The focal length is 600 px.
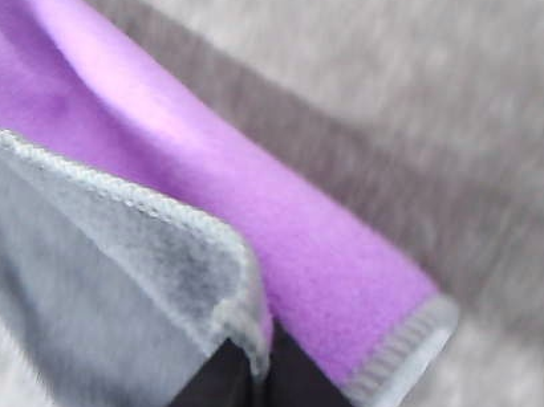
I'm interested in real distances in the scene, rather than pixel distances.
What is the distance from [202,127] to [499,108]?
83 millimetres

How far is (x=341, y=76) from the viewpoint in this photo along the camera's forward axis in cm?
16.1

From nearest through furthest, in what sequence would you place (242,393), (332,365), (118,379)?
(242,393), (332,365), (118,379)

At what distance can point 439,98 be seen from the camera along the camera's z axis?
14.6 centimetres

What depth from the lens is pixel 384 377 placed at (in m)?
0.134

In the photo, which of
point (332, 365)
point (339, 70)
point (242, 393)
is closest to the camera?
point (242, 393)

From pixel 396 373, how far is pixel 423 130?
0.058m

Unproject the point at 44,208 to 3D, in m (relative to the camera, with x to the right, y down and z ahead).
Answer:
(-0.089, 0.002, 0.234)

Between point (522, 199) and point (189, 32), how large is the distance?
0.114m

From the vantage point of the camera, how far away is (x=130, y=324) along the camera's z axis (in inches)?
8.12

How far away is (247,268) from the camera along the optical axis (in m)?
0.122

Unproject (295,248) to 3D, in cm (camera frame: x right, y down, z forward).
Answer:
(0.6, 1.1, 15.2)

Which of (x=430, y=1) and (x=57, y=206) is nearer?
(x=430, y=1)

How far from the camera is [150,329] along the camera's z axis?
0.200 m

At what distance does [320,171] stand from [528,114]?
0.178ft

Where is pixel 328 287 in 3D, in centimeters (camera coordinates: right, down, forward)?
(1.4, 2.0, 14.5)

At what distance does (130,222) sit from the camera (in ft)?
0.525

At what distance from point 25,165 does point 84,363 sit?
7.6 centimetres

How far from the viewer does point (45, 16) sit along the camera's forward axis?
0.206 meters

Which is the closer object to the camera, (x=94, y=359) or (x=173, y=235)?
(x=173, y=235)

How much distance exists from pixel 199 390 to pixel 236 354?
0.015 m

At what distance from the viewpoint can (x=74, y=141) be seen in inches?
7.68

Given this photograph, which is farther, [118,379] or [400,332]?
[118,379]
